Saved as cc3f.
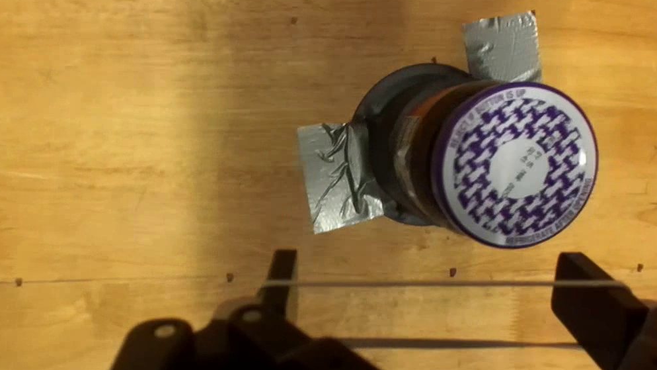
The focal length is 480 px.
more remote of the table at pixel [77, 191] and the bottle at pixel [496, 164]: the table
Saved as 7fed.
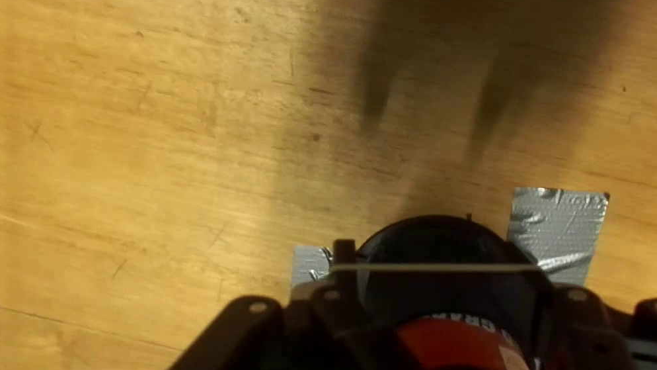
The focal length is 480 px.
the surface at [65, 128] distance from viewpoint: 0.27m
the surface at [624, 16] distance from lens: 0.22m
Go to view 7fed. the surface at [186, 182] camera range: 0.27m
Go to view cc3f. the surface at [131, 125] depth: 0.31m
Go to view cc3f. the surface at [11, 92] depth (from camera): 0.30m
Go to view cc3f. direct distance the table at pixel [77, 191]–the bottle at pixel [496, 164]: 0.26m
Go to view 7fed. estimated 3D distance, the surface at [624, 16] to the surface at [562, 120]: 0.05m
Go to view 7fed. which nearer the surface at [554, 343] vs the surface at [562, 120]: the surface at [554, 343]
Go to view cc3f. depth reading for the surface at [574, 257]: 0.15m
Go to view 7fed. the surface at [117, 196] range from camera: 0.28m
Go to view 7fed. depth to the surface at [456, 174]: 0.26m
